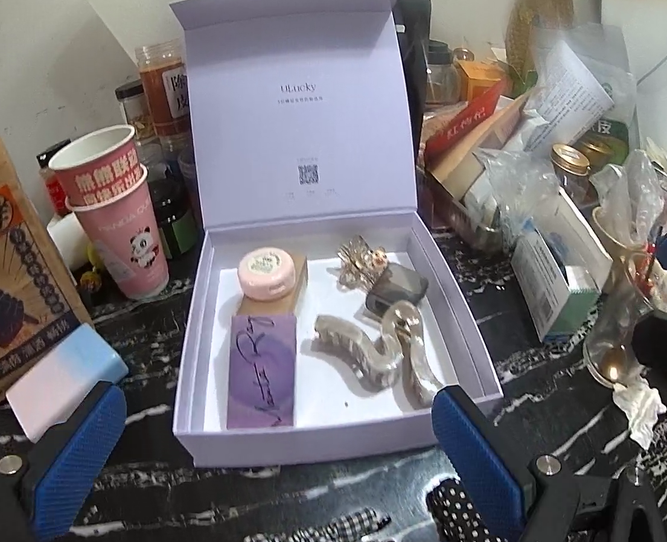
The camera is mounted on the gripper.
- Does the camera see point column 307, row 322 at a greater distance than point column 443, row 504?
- Yes.
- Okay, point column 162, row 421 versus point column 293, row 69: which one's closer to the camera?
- Point column 162, row 421.
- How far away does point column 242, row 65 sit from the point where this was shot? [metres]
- 0.33 meters.
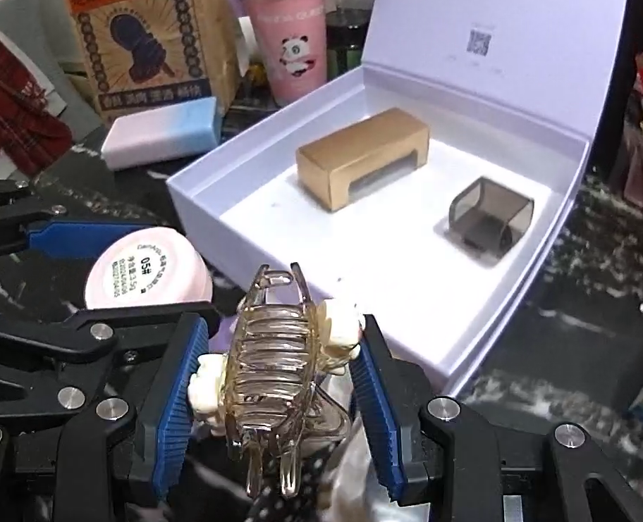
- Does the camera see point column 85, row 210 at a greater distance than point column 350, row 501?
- Yes.
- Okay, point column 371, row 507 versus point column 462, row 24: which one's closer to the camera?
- Point column 371, row 507.
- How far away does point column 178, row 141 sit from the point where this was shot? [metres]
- 0.38 meters.
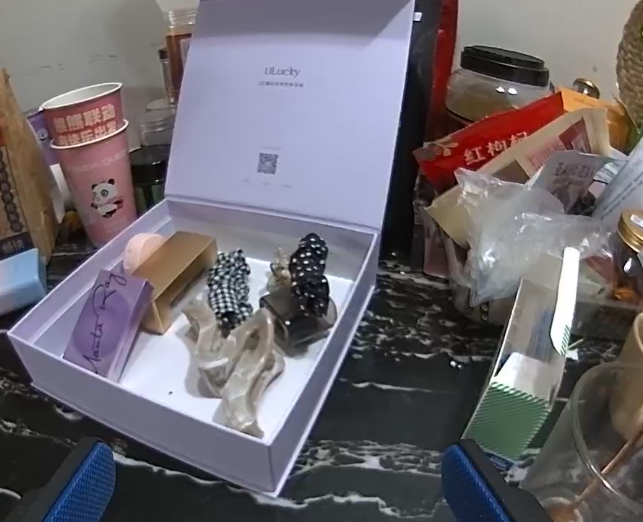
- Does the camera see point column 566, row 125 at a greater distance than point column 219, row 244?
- No.
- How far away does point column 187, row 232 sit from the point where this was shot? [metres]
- 0.41 meters.
